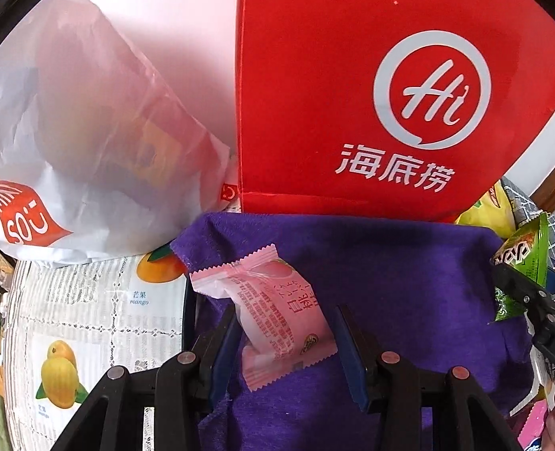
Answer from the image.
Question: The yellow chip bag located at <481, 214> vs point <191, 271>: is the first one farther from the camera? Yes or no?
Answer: Yes.

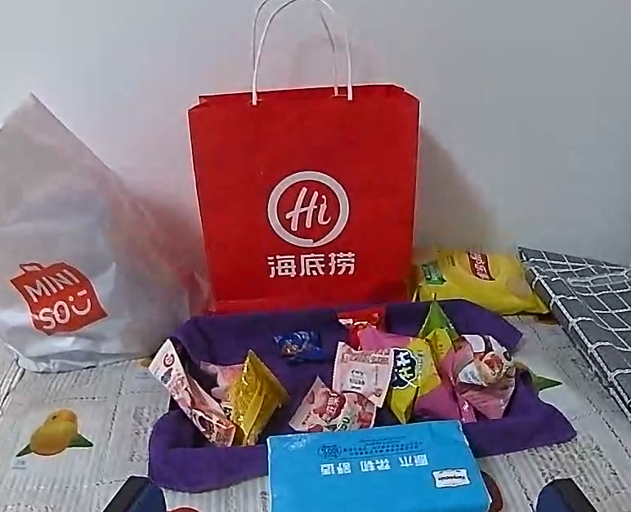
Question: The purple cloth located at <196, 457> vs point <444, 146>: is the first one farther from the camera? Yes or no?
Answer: No.

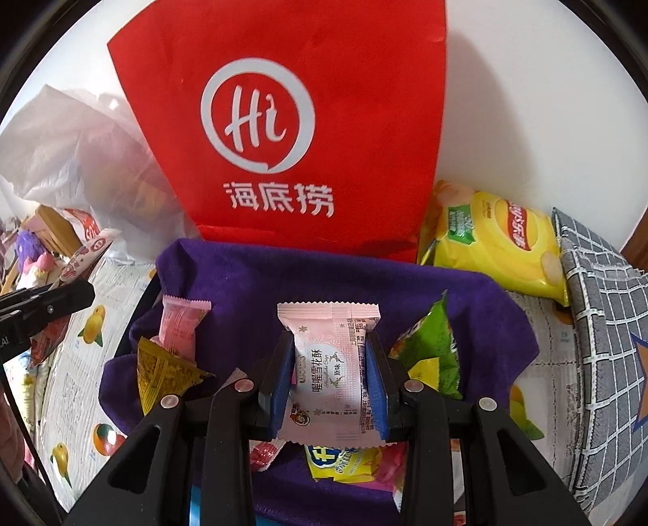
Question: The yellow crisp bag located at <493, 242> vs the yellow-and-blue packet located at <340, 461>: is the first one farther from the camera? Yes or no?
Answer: Yes.

